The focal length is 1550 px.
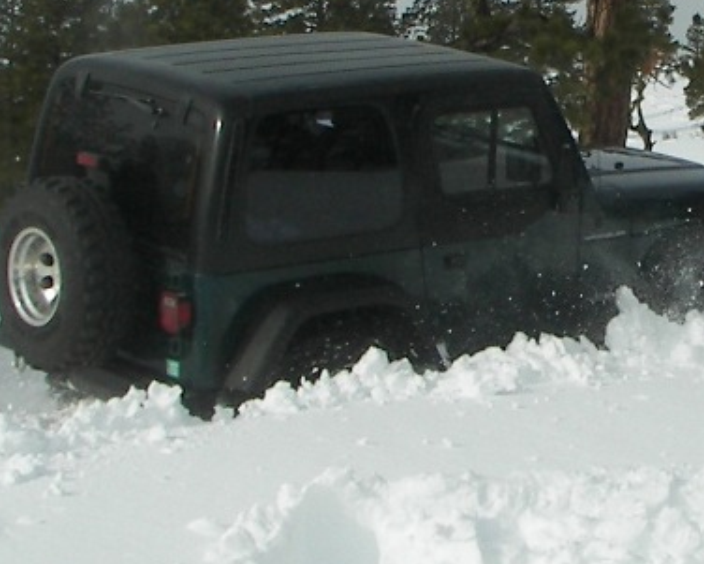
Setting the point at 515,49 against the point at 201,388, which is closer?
the point at 201,388

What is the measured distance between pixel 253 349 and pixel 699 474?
7.36 ft

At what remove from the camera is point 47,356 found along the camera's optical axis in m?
6.52

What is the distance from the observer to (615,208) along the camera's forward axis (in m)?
7.39

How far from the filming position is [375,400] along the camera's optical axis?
5.90 m

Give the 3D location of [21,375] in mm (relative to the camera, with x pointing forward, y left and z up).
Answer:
(7556, 1600, -452)

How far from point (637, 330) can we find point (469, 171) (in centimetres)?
101

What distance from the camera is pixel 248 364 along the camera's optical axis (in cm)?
630

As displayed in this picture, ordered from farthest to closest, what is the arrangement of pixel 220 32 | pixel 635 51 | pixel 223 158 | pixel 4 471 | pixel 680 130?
1. pixel 680 130
2. pixel 220 32
3. pixel 635 51
4. pixel 223 158
5. pixel 4 471

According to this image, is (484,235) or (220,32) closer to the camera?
(484,235)

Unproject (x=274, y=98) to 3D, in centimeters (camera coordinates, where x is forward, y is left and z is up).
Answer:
(628, 32, 74)

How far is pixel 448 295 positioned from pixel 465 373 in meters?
0.83

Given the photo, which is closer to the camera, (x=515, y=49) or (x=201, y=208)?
(x=201, y=208)

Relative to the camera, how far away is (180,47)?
23.9 feet

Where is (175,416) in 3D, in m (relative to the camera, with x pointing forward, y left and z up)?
(6.01, 0.68, -0.52)

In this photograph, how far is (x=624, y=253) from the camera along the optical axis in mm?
7467

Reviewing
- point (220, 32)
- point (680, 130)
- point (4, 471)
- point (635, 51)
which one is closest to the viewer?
point (4, 471)

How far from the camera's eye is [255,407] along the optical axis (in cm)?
595

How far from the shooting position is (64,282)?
6310 mm

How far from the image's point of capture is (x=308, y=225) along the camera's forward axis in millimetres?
6435

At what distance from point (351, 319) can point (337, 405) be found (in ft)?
2.60

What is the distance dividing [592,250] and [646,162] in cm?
112

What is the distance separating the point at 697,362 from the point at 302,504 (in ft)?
8.50
